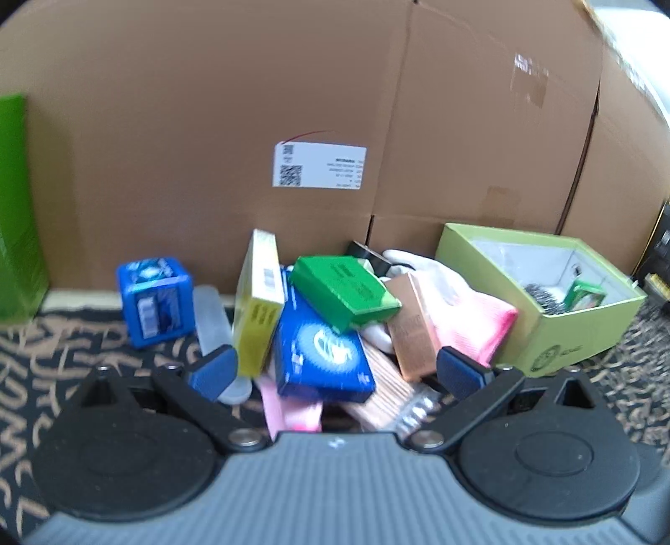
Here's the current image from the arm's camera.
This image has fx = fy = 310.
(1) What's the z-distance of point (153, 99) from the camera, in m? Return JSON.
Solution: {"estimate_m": 0.191}
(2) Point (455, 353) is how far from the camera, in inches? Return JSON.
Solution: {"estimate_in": 4.8}
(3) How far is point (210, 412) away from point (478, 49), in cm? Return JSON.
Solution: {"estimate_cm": 35.1}
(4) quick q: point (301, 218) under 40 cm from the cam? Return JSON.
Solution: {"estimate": true}
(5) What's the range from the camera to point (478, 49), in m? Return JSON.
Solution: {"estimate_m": 0.229}
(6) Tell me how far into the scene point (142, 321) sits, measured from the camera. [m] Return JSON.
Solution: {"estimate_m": 0.204}
